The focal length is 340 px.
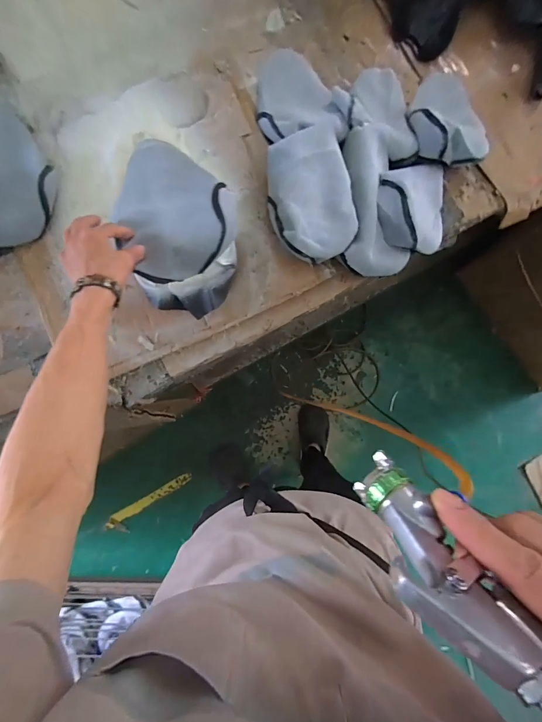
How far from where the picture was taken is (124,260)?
0.484m

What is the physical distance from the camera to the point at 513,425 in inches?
57.20

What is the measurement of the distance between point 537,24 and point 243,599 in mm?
1355

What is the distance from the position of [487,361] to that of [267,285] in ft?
3.912

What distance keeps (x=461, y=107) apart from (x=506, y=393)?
109.2 cm

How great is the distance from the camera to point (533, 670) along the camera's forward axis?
5.16 inches

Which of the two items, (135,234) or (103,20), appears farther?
(103,20)

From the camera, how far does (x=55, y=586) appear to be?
9.62 inches

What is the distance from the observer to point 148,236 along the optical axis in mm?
534

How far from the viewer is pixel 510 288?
1.282m

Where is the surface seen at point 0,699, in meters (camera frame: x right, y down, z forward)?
(-0.138, 0.173, 0.174)

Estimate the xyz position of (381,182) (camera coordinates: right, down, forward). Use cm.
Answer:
(23.1, -37.3, 71.0)

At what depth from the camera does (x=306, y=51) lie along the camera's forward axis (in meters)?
0.822

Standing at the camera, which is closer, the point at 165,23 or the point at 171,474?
the point at 165,23

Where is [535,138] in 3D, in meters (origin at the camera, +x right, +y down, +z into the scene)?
(0.658, -0.553, 0.848)

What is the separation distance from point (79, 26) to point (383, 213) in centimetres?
72.6

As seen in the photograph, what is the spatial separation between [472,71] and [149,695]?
1346 mm

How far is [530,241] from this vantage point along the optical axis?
45.29 inches

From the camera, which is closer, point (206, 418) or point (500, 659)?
point (500, 659)

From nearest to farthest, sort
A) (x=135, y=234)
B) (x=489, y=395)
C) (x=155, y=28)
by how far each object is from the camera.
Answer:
(x=135, y=234)
(x=155, y=28)
(x=489, y=395)

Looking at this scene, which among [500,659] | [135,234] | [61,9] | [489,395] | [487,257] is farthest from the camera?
[489,395]

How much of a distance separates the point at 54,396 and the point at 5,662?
200 mm

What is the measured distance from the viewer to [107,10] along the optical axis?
2.293 ft
